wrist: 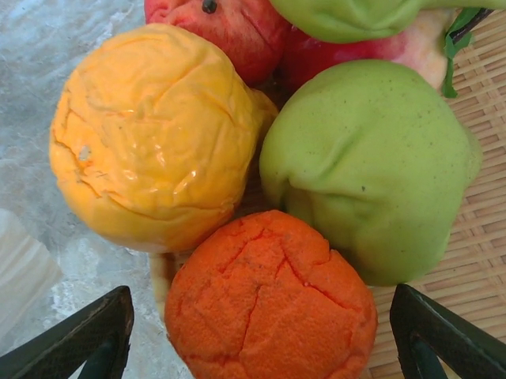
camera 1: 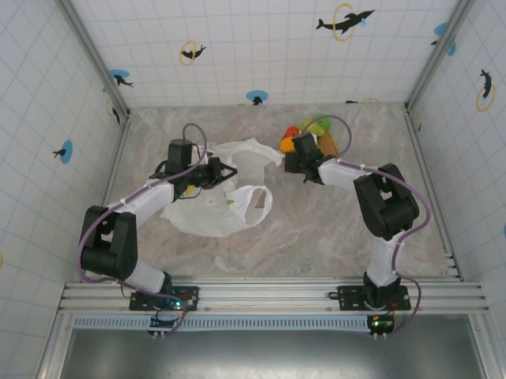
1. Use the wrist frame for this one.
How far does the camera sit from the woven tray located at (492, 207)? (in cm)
12.8
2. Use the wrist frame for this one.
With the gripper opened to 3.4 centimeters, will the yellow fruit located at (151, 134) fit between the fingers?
no
